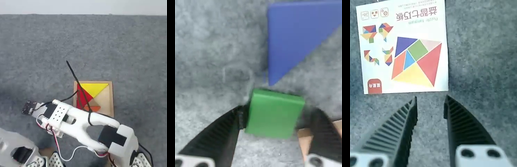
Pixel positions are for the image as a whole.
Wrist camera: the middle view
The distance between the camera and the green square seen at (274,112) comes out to 107 millimeters.
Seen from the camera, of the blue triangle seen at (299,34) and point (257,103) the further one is point (257,103).
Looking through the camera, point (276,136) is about 117 millimeters away.
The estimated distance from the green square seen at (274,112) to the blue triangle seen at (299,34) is 53 millimeters.
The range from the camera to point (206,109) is 117 millimeters.
